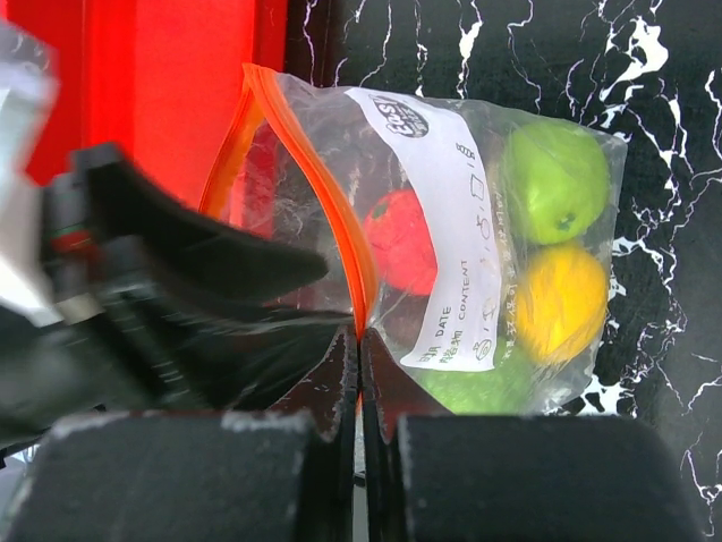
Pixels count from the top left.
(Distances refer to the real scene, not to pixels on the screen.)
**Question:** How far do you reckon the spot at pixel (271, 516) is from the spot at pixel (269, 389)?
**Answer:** 15.2 cm

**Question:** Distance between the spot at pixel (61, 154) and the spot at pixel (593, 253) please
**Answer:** 52.8 cm

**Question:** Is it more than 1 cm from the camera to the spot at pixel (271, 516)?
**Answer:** Yep

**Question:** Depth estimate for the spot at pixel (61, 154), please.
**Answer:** 47.9 cm

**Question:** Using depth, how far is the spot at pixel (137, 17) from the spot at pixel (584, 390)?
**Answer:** 55.9 cm

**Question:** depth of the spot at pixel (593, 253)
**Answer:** 30.6 cm

